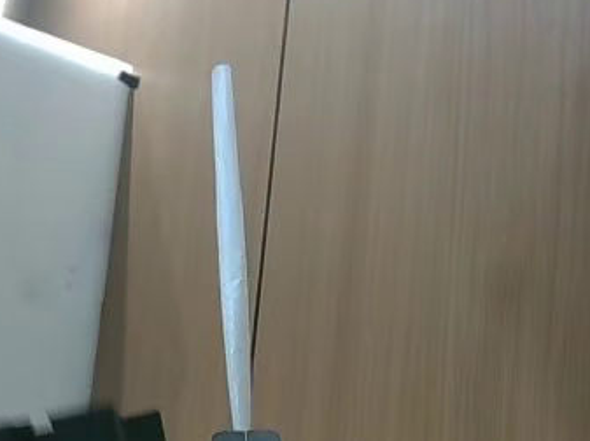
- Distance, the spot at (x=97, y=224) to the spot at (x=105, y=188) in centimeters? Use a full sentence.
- A string stretched from the spot at (x=97, y=224) to the spot at (x=105, y=188) would measure 5.2 centimeters.
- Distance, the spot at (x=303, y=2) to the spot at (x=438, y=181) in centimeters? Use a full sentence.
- A string stretched from the spot at (x=303, y=2) to the spot at (x=438, y=181) would measure 26.1 centimeters.
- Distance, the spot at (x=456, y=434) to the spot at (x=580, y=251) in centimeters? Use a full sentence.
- A string stretched from the spot at (x=456, y=434) to the spot at (x=580, y=251) would measure 13.8 centimeters.
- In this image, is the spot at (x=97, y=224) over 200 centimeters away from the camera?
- no
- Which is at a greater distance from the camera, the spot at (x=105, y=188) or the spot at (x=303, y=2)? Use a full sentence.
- Looking at the spot at (x=105, y=188) and the spot at (x=303, y=2), the one further back is the spot at (x=105, y=188).
